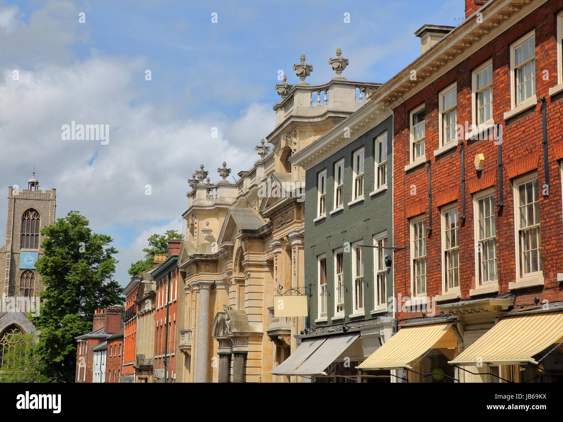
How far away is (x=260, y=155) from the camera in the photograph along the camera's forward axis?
4291cm

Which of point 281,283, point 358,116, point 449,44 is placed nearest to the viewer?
point 449,44

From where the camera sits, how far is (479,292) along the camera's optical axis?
58.4ft

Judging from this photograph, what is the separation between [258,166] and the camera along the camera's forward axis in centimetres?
4097

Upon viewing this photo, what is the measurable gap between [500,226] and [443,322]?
3.20 m

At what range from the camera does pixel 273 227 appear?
3572cm

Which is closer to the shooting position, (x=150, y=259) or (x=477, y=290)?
(x=477, y=290)

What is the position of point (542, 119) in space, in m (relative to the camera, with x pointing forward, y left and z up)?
(16.05, -5.32, 1.87)

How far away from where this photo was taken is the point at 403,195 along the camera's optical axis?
22.5 meters

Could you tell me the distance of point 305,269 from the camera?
30578 millimetres

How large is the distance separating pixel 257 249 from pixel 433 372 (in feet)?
73.1

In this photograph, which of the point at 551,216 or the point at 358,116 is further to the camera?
the point at 358,116

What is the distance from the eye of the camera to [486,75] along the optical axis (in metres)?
18.6

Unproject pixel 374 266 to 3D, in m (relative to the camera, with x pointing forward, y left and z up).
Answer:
(24.31, -2.88, -1.71)

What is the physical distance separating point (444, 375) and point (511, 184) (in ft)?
16.4

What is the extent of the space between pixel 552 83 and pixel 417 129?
6.75 meters

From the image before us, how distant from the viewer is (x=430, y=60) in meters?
20.6

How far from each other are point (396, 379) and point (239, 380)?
1705 cm

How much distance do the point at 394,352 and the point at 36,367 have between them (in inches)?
2574

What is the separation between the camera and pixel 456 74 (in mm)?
19939

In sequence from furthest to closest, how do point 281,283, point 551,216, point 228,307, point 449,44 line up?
point 228,307, point 281,283, point 449,44, point 551,216

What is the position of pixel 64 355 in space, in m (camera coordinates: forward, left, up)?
(70.37, 19.42, -12.89)
